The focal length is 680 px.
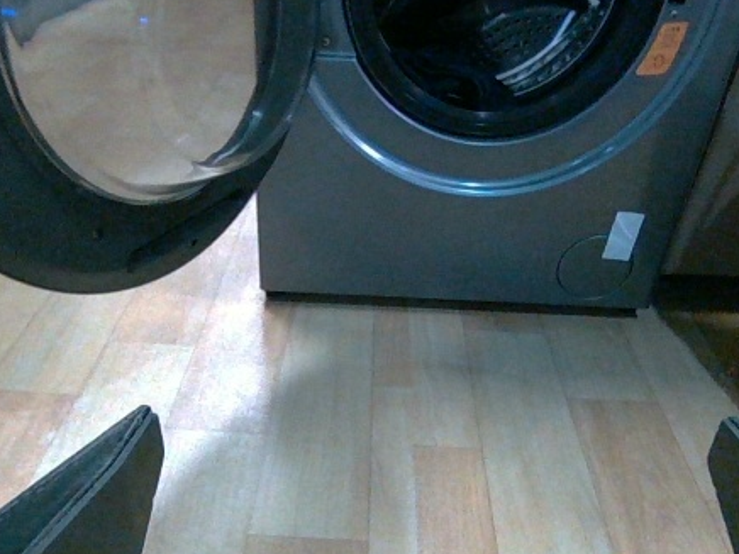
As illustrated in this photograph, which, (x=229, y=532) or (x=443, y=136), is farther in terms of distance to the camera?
(x=443, y=136)

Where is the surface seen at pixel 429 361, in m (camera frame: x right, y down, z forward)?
(0.087, 0.123, 0.977)

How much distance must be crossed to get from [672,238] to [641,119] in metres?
0.223

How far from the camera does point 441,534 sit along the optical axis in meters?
0.722

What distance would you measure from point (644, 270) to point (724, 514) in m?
1.040

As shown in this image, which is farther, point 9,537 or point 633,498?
point 633,498

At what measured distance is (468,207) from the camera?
39.14 inches

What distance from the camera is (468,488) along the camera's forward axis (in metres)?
0.782

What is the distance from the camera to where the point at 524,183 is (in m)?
0.969

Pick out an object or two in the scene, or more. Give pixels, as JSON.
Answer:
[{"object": "open door", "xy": [78, 65]}]

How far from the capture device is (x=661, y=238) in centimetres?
102.9

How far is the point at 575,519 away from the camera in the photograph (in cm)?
75.2

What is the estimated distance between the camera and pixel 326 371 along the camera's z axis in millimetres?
946

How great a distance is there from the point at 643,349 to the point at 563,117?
38.1 cm

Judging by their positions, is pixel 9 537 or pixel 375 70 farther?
pixel 375 70

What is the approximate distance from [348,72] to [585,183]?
0.372 m

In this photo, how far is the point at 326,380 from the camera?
3.050ft

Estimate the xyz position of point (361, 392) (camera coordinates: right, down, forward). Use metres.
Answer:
(-0.010, 0.156, 0.911)
